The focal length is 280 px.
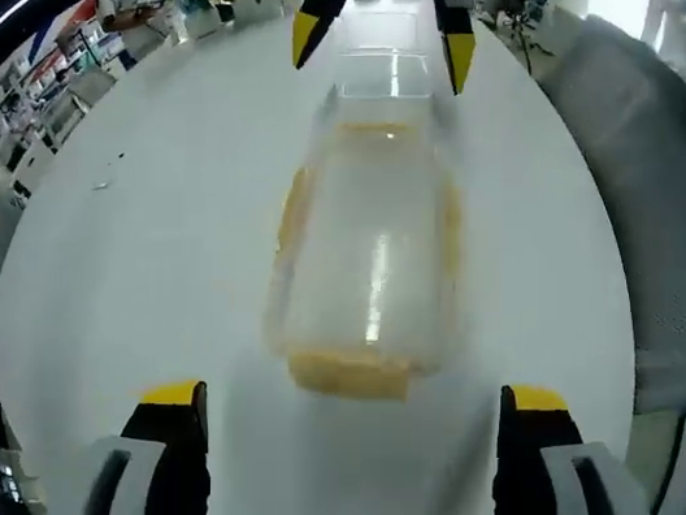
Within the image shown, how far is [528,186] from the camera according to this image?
0.597ft

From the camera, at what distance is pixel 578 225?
6.35 inches

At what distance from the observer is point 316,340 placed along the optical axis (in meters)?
0.154

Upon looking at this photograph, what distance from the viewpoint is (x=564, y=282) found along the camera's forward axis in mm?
146

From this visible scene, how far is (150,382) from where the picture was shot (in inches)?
5.99

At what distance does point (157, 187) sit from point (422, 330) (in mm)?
286

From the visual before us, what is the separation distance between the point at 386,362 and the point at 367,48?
0.400 m

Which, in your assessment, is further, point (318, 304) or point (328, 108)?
point (328, 108)

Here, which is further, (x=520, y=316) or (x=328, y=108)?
(x=328, y=108)

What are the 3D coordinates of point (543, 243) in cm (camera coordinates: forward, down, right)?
(16.0, -1.0, 14.4)

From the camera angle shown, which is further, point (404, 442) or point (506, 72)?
point (506, 72)

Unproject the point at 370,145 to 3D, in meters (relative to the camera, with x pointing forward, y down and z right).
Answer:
(0.216, -0.094, 0.023)

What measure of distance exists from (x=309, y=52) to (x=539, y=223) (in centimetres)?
22.0

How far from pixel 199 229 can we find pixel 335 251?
118 millimetres

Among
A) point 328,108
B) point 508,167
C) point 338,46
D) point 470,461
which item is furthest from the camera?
point 338,46

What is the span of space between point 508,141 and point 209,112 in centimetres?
34.5

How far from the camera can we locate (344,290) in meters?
0.165

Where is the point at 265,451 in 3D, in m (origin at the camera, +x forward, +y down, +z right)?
(0.128, 0.114, -0.047)

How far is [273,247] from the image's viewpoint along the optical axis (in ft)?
0.608

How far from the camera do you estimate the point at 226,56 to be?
39.4 cm

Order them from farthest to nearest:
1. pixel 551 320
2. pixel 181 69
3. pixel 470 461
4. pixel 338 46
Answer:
1. pixel 181 69
2. pixel 338 46
3. pixel 551 320
4. pixel 470 461

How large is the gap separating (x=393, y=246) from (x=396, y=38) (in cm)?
38.1

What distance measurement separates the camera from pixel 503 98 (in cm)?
23.7
